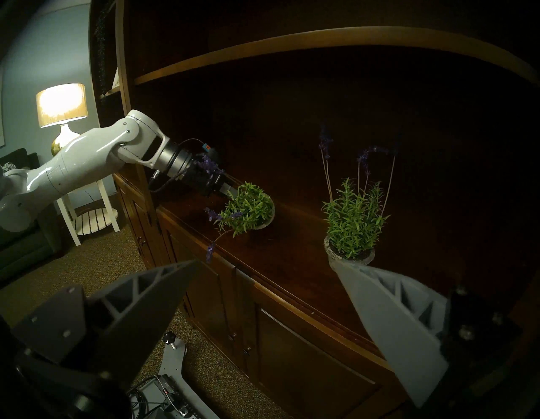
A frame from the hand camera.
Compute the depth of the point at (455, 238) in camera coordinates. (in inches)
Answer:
15.4 inches.
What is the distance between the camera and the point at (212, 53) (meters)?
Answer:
0.286 meters.
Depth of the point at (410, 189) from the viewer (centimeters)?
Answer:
42.7 centimeters.
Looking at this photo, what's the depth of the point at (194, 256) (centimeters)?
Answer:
59.1 centimeters.
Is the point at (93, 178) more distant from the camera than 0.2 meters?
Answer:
Yes.
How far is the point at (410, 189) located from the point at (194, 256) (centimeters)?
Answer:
58.6 centimeters.
